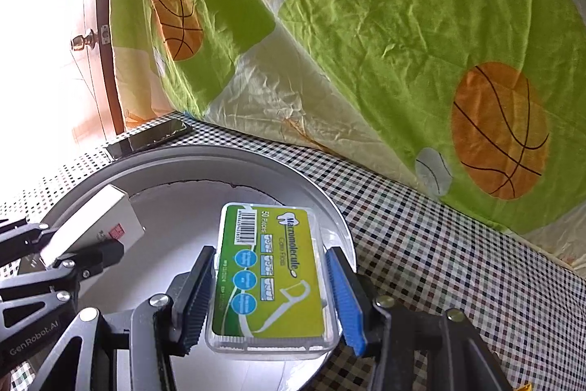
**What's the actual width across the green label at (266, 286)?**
41 millimetres

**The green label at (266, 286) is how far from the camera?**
94 millimetres

